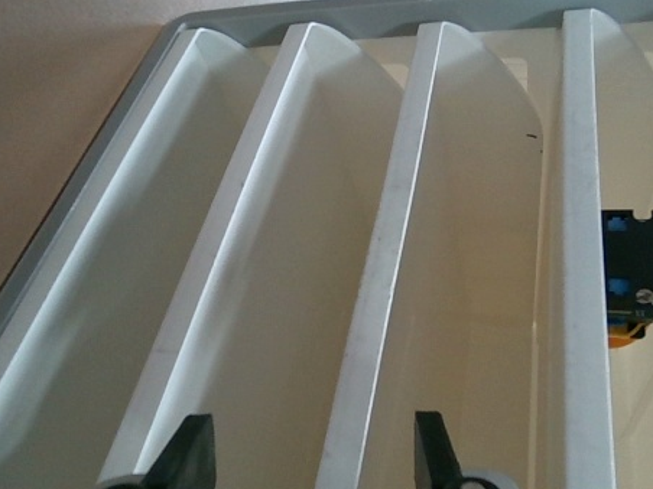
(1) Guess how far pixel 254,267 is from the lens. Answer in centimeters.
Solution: 23.1
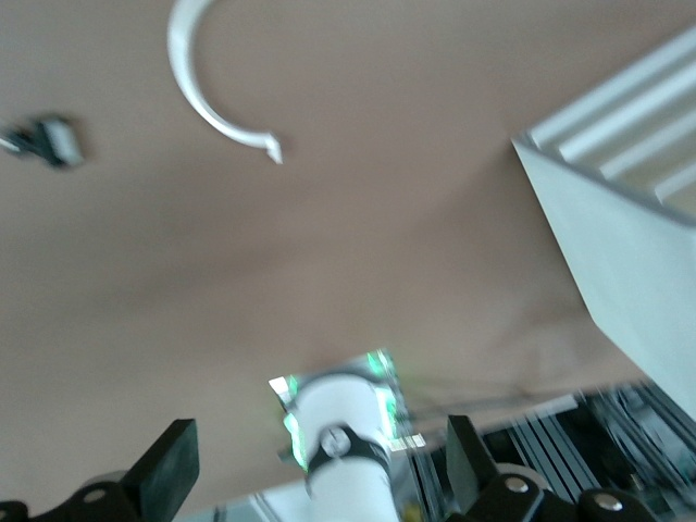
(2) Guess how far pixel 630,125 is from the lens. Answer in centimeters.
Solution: 43.8
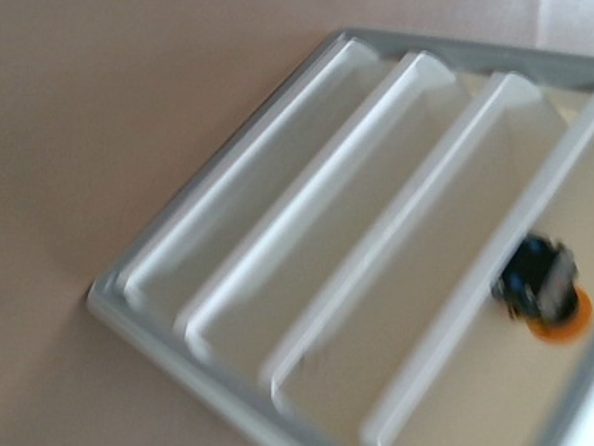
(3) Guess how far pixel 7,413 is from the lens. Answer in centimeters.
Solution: 37.4
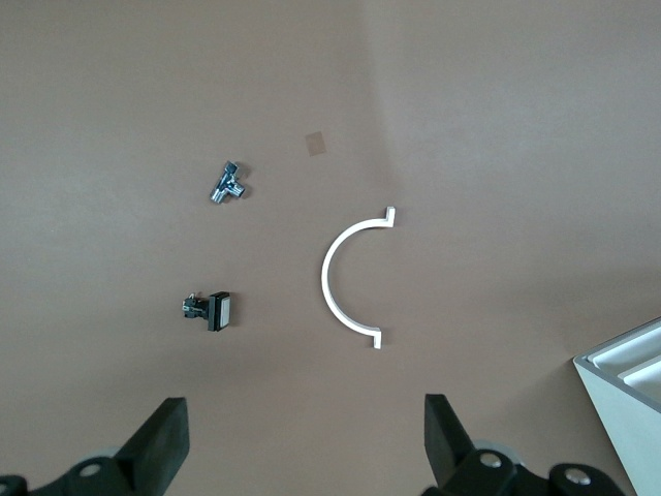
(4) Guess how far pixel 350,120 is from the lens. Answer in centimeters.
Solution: 55.0
